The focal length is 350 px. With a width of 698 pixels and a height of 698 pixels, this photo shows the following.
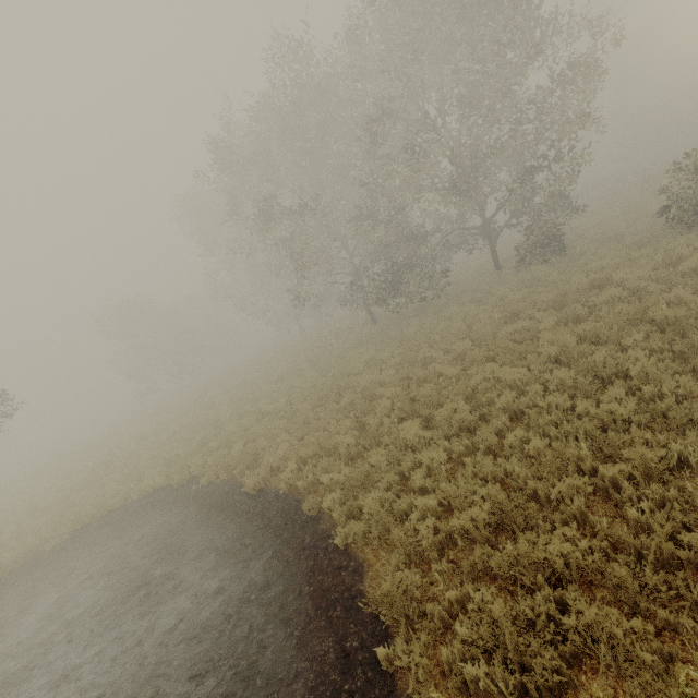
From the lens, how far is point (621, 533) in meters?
4.20

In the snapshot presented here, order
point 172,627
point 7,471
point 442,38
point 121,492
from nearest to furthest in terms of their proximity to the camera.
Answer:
point 172,627
point 121,492
point 442,38
point 7,471

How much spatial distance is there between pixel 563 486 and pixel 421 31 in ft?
61.1

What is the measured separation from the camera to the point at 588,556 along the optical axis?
4320mm

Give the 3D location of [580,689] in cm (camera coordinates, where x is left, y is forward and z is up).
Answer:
(-212, 320, -312)

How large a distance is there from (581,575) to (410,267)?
64.4 ft

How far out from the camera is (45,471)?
28562 mm

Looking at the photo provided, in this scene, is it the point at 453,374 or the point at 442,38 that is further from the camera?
the point at 442,38

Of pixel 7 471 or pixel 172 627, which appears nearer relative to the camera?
pixel 172 627

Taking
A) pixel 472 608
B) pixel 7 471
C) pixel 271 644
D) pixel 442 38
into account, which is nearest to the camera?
pixel 472 608

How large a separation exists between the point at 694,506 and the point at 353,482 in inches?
197

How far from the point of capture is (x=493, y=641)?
3.54m

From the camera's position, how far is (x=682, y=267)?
9.97m

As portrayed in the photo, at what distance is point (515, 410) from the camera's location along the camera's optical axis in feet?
24.6

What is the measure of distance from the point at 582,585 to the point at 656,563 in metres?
0.79

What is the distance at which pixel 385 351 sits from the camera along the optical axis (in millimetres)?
16188

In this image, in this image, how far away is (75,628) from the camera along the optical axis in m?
7.72

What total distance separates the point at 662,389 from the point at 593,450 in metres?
1.68

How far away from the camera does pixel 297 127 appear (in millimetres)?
20391

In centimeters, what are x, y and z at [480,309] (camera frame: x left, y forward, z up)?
(-615, 1633, 186)

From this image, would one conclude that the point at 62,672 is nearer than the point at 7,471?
Yes

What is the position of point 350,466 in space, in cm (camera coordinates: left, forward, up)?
(-4, 855, -287)

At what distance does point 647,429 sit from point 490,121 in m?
18.0
